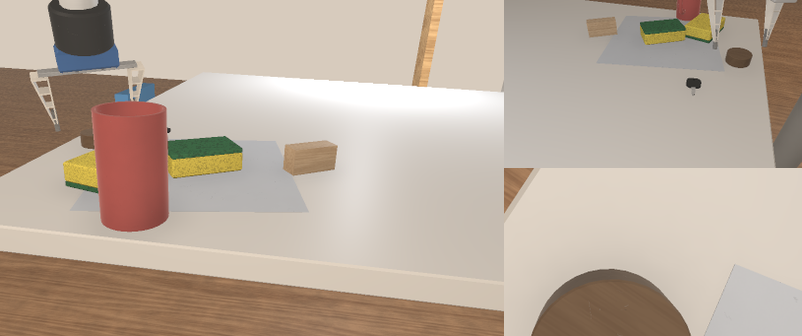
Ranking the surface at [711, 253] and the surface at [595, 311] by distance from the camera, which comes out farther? surface at [711, 253]
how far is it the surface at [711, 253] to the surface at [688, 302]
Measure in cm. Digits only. 1.8
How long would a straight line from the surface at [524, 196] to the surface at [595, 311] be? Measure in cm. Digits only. 4.4
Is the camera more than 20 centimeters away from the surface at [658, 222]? nope
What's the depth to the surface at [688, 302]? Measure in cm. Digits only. 13.7
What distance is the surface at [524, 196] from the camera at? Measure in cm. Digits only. 12.4
